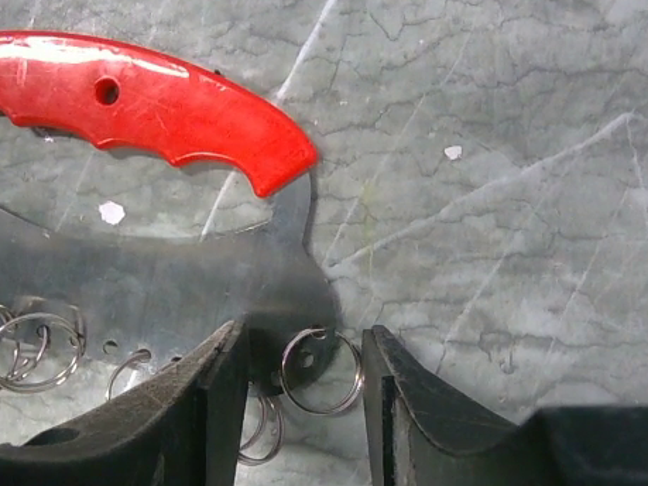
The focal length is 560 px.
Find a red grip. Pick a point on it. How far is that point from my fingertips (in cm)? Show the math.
Where the fingertips would meet: at (315, 331), depth ~ 14.9 cm
Red grip: at (110, 92), depth ~ 15.4 cm
Ahead = object depth - fingertip depth = 15.4 - 14.9 = 0.5 cm
Right of the fingertips ~ -5.7 cm
Down from the fingertips ~ -6.6 cm
Straight-line distance = sqrt(ahead**2 + right**2 + down**2) = sqrt(0.5**2 + (-5.7)**2 + (-6.6)**2) = 8.7 cm
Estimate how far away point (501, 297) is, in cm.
15.1
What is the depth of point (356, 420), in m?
0.157
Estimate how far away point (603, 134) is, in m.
0.145
